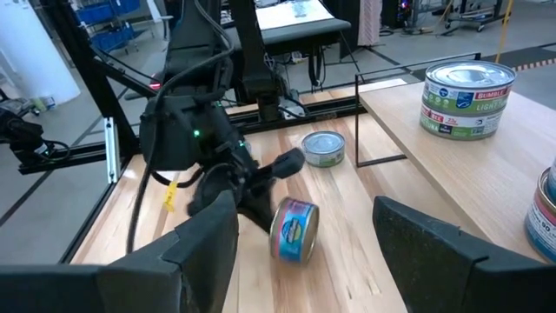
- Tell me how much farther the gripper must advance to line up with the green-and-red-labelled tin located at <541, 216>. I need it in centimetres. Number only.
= 6.8
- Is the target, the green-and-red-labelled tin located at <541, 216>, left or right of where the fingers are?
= right
